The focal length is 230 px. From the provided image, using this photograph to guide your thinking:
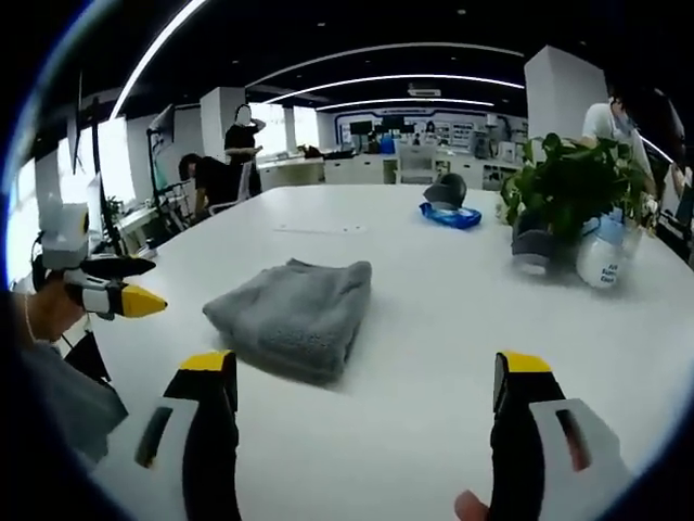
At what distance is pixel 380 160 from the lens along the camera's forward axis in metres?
2.600

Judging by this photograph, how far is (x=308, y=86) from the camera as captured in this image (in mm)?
4587

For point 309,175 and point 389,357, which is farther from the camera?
point 309,175

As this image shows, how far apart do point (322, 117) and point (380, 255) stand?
6.970 metres

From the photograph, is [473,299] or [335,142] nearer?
[473,299]

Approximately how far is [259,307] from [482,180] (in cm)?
270.7

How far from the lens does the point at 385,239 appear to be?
0.513 metres

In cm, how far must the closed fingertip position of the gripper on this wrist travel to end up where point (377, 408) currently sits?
10.5

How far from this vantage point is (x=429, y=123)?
5339mm

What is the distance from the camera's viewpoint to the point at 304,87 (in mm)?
4628

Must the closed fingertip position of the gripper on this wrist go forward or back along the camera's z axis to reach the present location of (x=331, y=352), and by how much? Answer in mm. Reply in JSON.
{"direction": "forward", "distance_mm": 82}

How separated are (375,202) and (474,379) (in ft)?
2.236

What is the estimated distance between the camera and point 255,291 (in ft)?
0.959

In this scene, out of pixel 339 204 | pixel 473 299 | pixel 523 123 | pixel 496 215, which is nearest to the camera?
pixel 473 299

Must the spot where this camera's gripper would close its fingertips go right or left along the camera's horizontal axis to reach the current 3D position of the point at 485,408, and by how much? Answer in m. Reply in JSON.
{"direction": "right", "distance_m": 0.111}

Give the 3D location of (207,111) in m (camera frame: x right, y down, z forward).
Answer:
(-3.184, -3.026, 3.357)

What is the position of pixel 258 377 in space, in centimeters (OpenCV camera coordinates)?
(-11.2, 13.7, 21.3)

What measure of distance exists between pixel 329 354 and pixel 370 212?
0.539 metres

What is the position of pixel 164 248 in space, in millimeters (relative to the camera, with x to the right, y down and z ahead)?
(-690, -23, 599)

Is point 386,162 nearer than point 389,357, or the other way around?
point 389,357

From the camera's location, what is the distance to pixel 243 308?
0.261 meters

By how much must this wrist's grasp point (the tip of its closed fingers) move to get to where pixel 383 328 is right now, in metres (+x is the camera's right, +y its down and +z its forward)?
(0.020, 0.037, 0.150)

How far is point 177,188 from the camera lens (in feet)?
5.929

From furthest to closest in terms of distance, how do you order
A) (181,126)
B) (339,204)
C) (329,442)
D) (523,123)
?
(523,123) → (181,126) → (339,204) → (329,442)

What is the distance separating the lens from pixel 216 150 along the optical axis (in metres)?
3.698

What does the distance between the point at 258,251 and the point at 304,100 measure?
6934 mm

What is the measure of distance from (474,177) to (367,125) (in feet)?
12.224
